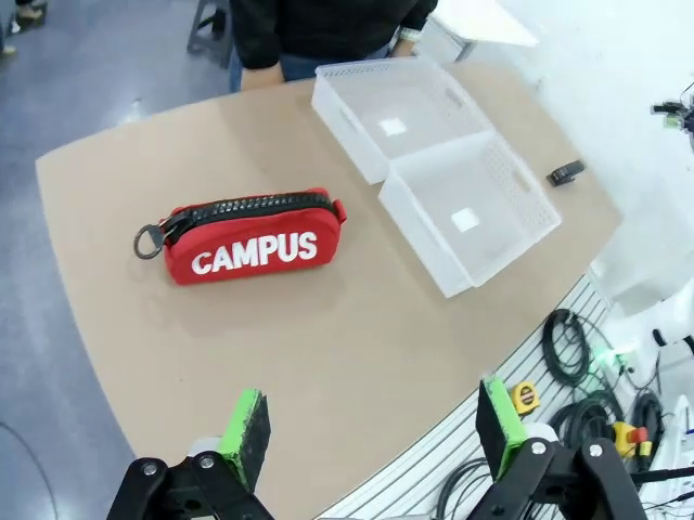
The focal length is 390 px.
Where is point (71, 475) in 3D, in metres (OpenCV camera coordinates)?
(-0.889, 0.681, 0.906)

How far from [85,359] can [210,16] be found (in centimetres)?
181.5

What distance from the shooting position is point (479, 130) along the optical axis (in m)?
0.698

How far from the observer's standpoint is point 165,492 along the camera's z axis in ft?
0.281

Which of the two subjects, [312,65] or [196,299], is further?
[312,65]

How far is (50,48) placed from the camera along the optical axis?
1.535 m

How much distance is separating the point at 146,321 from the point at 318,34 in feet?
2.034

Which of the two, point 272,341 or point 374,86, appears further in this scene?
point 374,86

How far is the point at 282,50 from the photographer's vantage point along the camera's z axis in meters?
0.733

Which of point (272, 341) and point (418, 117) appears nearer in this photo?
point (272, 341)

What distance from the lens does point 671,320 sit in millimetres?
695

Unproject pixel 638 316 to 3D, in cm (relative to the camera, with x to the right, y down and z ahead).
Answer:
(74.3, 13.3, 79.5)

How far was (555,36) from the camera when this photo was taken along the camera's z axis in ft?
5.255

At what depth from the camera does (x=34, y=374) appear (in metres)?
0.987

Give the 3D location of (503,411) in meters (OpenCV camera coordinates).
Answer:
(0.050, 0.047, 0.112)

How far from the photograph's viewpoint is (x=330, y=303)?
0.503 m

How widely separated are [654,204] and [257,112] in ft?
6.368

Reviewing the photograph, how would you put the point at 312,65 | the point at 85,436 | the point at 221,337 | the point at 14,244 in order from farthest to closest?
the point at 14,244 → the point at 85,436 → the point at 312,65 → the point at 221,337

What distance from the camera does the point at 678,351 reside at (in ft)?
4.916

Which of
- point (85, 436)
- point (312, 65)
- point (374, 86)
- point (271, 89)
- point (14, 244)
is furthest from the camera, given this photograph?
point (14, 244)

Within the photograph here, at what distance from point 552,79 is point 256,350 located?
2.102m

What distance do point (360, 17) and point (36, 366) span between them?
140.5 cm

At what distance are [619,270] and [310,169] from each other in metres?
2.021
